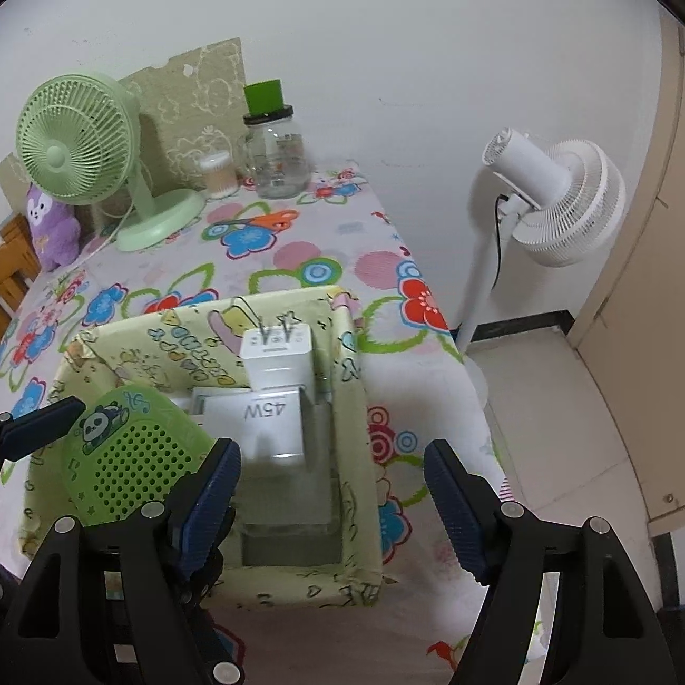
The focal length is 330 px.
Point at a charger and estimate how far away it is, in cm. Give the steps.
Position in the image: (277, 359)
Opposite edges: (244, 366), (313, 361)
Size in pixels = √((313 − 244)² + (366 − 361)²) = 69 px
Actual size ≈ 3.8 cm
Depth = focal length × actual size / size in pixels = 330 × 3.8 / 69 = 18.2 cm
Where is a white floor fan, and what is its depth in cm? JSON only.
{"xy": [554, 194], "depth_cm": 41.7}
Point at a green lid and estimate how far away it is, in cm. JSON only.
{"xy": [264, 97], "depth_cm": 31.7}
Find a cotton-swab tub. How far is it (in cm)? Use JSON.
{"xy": [221, 176], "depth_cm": 45.2}
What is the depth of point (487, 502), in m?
0.076
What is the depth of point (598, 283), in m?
0.828
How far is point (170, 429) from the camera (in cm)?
13.1
